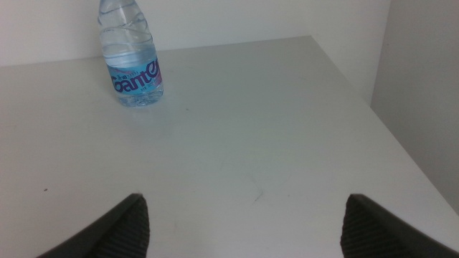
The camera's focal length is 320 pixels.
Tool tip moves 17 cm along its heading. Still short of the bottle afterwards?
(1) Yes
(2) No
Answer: 1
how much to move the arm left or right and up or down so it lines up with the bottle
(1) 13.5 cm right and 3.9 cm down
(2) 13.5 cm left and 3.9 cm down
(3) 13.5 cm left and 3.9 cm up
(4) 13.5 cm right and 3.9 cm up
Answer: 3
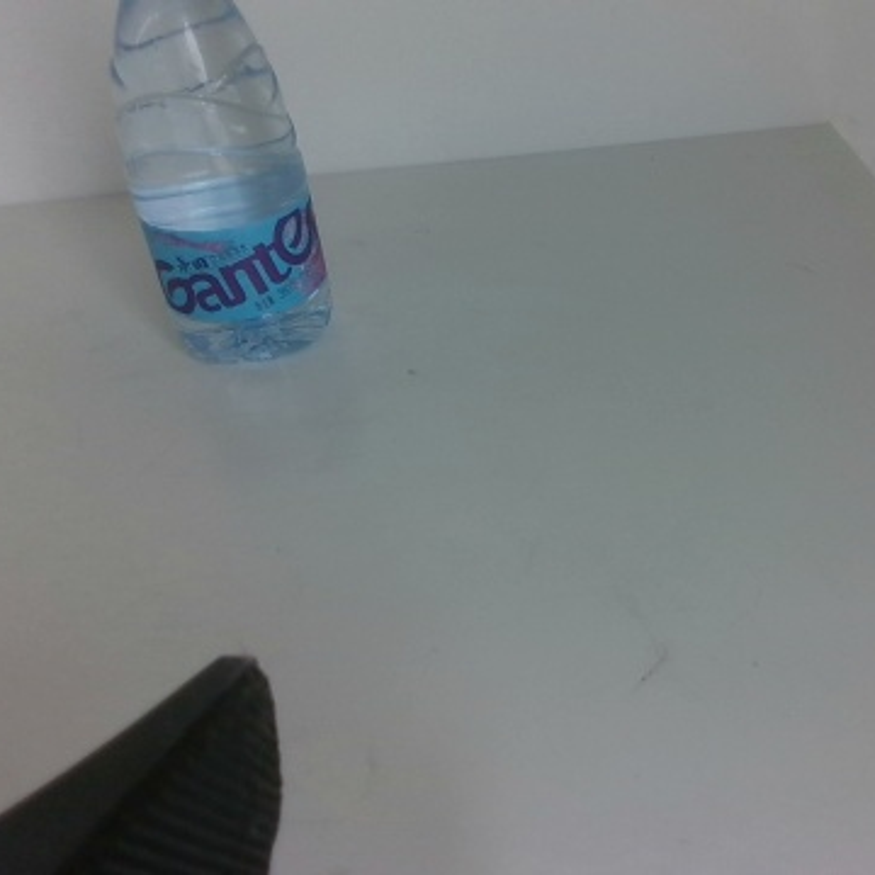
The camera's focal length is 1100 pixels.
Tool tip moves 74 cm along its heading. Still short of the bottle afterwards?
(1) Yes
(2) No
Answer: 2
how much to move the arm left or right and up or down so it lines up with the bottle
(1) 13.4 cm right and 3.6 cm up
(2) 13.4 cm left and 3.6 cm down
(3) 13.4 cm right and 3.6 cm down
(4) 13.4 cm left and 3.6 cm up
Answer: 4
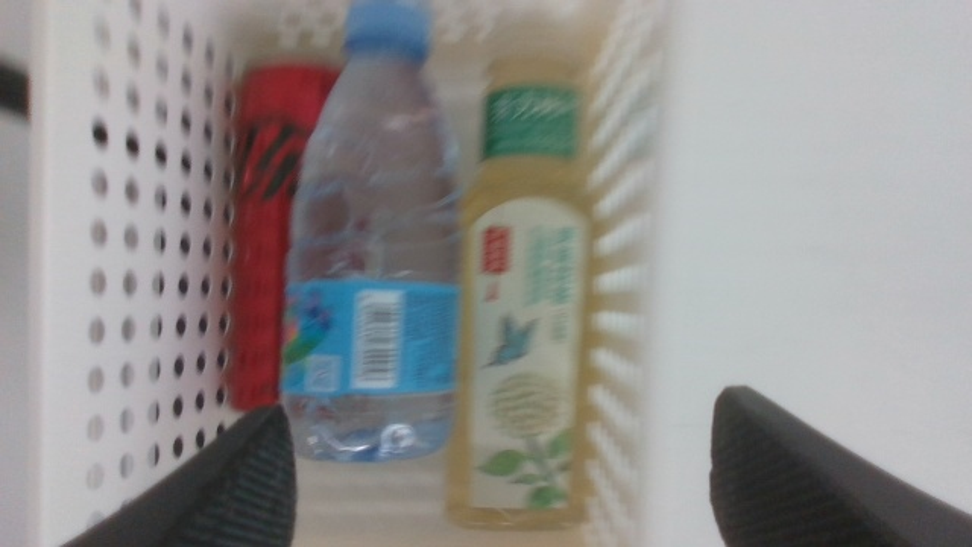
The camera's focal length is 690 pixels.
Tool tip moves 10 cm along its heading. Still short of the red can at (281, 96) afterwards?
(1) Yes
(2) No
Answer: 1
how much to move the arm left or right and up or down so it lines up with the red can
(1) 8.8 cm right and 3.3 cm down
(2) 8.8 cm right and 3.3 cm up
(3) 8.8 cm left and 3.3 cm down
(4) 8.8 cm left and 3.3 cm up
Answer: 4
